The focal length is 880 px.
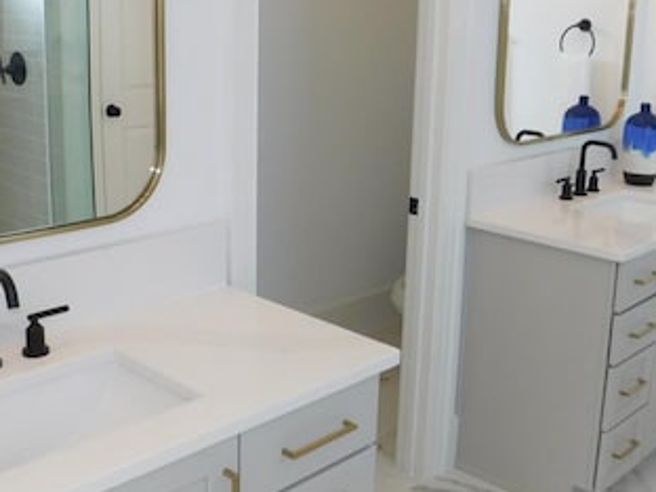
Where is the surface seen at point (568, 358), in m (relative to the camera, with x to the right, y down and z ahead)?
(0.68, 0.32, 2.47)

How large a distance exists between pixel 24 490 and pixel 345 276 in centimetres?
269

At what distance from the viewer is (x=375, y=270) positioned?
3.96m

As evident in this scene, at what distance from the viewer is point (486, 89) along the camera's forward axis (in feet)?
8.41

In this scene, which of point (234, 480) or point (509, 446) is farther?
point (509, 446)

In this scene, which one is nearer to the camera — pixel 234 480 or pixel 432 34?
pixel 234 480

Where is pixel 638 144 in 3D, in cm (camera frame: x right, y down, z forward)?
(110, -36, 304)

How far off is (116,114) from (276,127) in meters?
1.68

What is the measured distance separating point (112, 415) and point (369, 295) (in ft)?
7.87

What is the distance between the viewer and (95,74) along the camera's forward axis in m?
1.70

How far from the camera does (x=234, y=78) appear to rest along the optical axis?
74.5 inches

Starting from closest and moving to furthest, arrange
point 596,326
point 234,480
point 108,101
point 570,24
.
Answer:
point 234,480
point 108,101
point 596,326
point 570,24

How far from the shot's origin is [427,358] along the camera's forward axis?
8.73 ft

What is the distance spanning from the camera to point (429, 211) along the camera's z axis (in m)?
2.53

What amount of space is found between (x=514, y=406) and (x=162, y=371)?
138 centimetres

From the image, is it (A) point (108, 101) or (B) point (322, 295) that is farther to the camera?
(B) point (322, 295)

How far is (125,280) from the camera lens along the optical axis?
1794mm

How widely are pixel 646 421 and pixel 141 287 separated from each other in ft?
5.37

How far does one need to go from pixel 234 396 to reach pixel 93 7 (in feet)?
2.55

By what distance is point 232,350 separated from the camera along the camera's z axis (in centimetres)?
166

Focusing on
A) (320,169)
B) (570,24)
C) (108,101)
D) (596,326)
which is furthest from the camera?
(320,169)

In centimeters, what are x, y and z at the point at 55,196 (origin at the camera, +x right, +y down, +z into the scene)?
(-51, -10, 168)

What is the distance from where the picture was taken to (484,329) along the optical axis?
2.65 m
